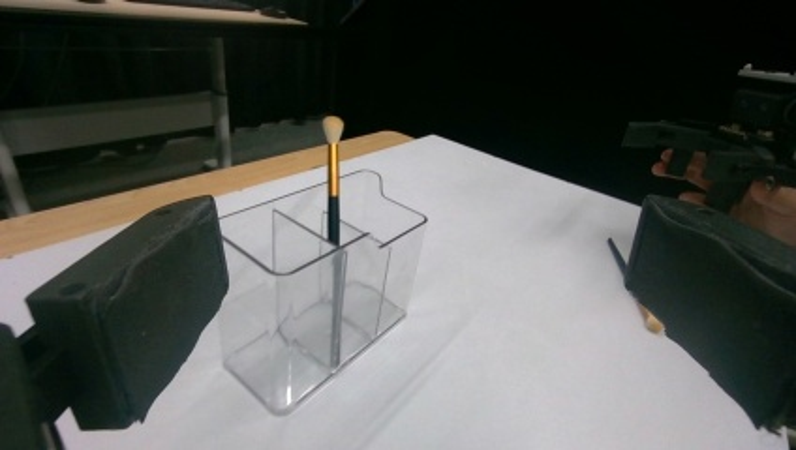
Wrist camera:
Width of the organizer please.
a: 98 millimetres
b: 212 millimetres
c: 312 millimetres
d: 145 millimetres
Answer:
d: 145 millimetres
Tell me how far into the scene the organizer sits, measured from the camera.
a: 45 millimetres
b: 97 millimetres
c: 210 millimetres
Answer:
c: 210 millimetres
